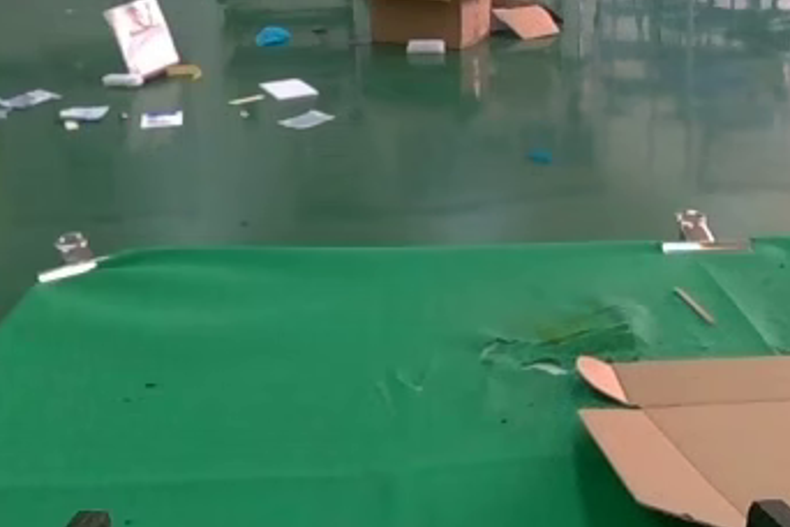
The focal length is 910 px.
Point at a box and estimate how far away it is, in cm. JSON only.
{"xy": [416, 1], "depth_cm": 423.7}
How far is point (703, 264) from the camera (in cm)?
79.5
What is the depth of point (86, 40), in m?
4.50
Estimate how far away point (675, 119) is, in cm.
337.5
